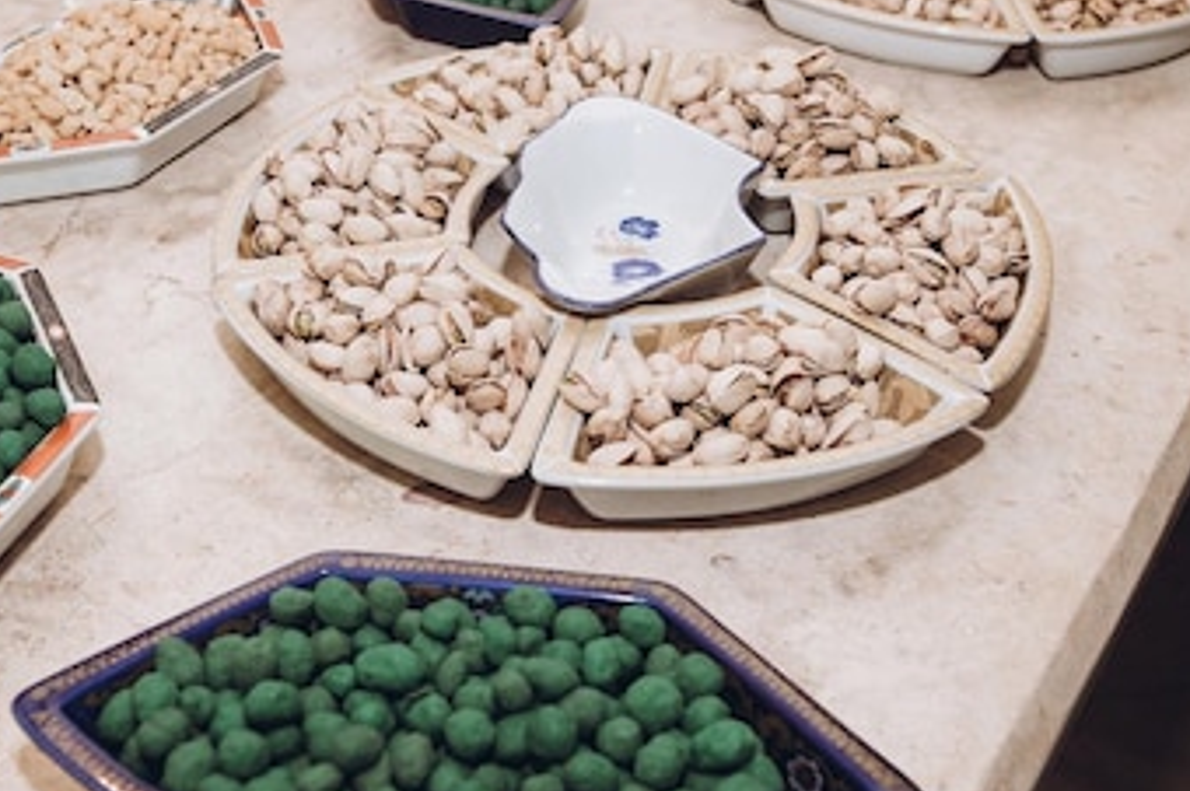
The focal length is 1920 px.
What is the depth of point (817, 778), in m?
0.54
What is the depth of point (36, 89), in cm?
85.8
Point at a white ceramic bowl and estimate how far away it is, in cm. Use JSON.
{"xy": [754, 477], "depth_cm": 65.4}
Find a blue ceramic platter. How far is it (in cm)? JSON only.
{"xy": [750, 687], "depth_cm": 55.9}
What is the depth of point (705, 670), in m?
0.56
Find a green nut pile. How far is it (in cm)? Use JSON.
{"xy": [460, 743], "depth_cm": 53.6}
